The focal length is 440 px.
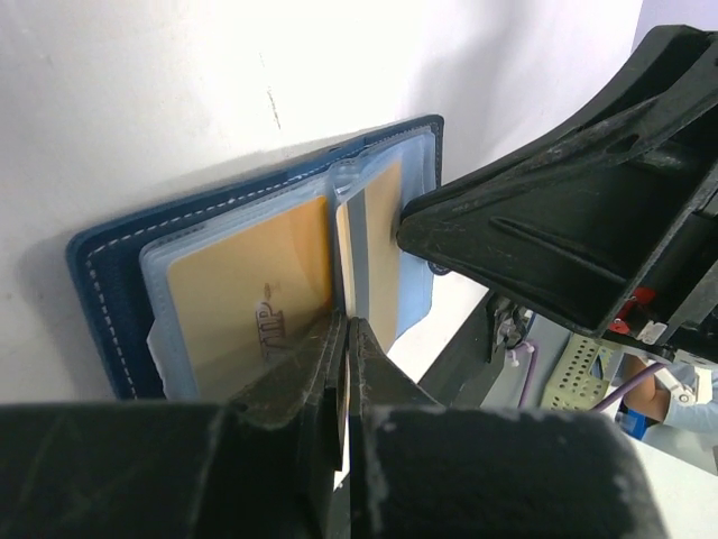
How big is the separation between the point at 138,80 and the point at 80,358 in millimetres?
63

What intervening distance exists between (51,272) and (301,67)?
0.08 m

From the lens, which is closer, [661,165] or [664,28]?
[661,165]

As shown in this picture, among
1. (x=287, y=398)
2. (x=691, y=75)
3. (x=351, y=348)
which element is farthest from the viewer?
(x=691, y=75)

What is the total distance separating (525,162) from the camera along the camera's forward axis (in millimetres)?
154

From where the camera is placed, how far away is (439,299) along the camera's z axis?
258 mm

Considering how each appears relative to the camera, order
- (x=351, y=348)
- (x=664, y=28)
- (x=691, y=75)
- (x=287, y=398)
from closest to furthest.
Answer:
(x=287, y=398) < (x=351, y=348) < (x=691, y=75) < (x=664, y=28)

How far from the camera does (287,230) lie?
0.13m

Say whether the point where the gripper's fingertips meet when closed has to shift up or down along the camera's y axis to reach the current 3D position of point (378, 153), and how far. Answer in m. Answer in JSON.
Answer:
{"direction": "up", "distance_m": 0.058}

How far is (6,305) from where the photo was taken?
85 mm

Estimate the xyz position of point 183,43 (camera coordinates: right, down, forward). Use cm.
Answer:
(-4.0, -5.1, 9.6)

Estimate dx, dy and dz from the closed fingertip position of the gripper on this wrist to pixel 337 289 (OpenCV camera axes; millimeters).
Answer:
(-5, -11, 3)

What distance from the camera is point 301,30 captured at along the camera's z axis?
120 millimetres

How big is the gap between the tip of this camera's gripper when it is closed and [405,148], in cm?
7.0

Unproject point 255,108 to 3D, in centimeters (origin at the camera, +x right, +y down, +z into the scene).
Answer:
(-2.9, -4.4, 11.6)

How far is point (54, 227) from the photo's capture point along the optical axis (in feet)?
0.28

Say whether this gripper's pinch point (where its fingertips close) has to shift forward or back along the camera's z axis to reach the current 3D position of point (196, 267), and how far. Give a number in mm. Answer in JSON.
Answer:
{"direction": "back", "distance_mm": 43}

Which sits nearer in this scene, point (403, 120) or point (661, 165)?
point (661, 165)

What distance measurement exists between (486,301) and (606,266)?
18.7 centimetres

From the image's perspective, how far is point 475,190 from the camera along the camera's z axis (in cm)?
15.8

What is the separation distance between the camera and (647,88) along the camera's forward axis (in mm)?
155

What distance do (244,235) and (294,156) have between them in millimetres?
33

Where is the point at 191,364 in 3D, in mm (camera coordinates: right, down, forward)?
(-45, 24, 115)

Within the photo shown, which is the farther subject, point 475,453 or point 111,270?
point 111,270

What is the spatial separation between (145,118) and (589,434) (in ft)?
0.33

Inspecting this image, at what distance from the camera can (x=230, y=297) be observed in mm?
117

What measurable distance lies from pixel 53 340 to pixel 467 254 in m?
0.13
